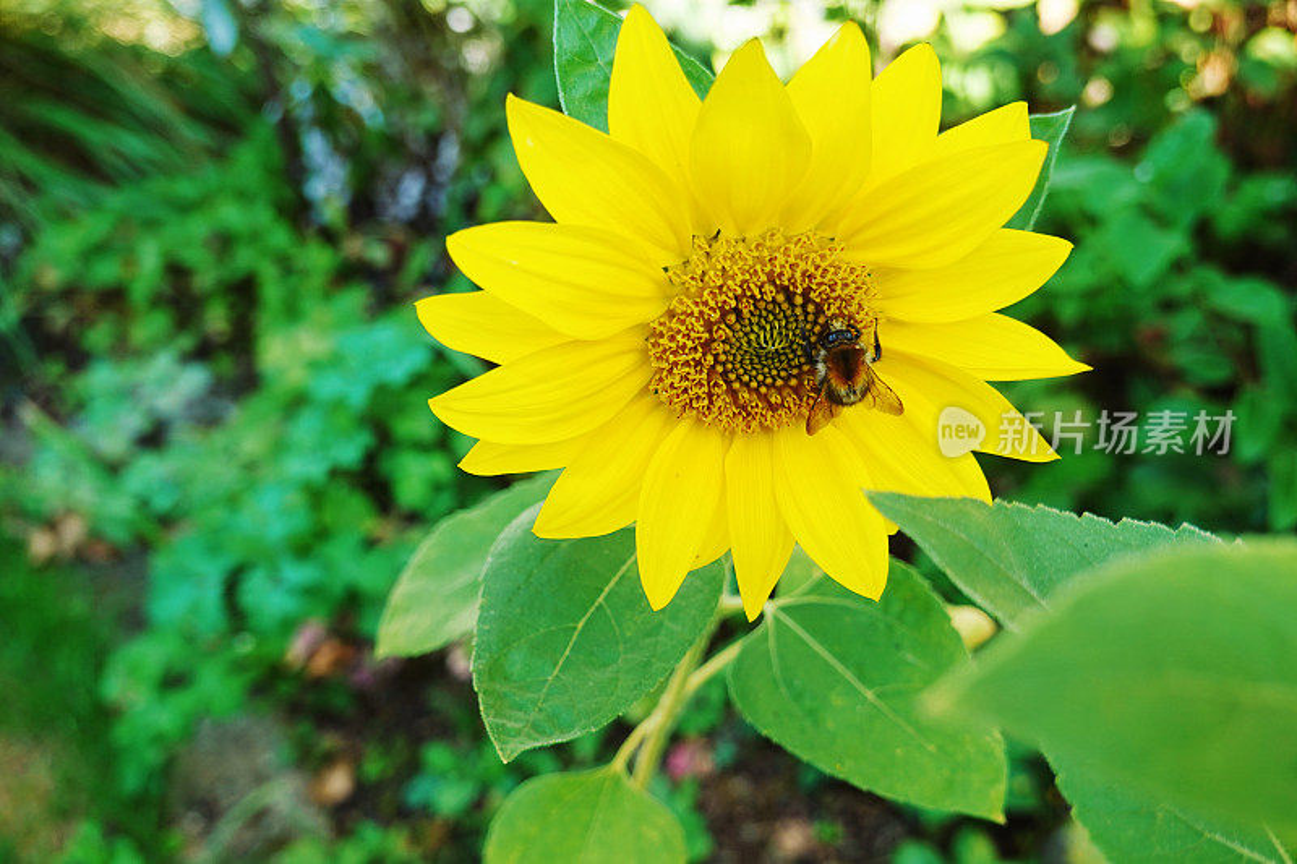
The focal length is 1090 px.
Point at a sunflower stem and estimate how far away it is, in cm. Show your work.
Pixel: (673, 704)
Edges: (631, 782), (740, 603)
Size in the image = √((740 - 631)² + (782 - 603)²) = 210 px
Physical size ≈ 4.2 cm
Depth = focal length × physical size / size in the image = 1090 × 4.2 / 210 = 21.8 cm
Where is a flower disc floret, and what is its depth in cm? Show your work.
Pixel: (753, 326)
Edges: (668, 404), (840, 247)
Size in the image = √((840 - 668)² + (404 - 247)²) = 233 px
Physical size ≈ 3.9 cm
Depth = focal length × physical size / size in the image = 1090 × 3.9 / 233 = 18.2 cm
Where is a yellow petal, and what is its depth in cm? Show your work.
Pixel: (548, 393)
Edges: (443, 422), (647, 363)
Size in the image = √((647 - 443)² + (422 - 363)²) = 212 px
Physical size ≈ 3.2 cm
Depth = focal length × physical size / size in the image = 1090 × 3.2 / 212 = 16.5 cm
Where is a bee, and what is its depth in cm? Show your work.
Pixel: (847, 375)
Edges: (845, 321), (847, 406)
Size in the image = √((847 - 845)² + (406 - 321)²) = 85 px
Physical size ≈ 1.4 cm
Depth = focal length × physical size / size in the image = 1090 × 1.4 / 85 = 18.0 cm
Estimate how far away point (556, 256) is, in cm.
15.4
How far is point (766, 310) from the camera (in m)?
0.18
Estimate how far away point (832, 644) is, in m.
0.20
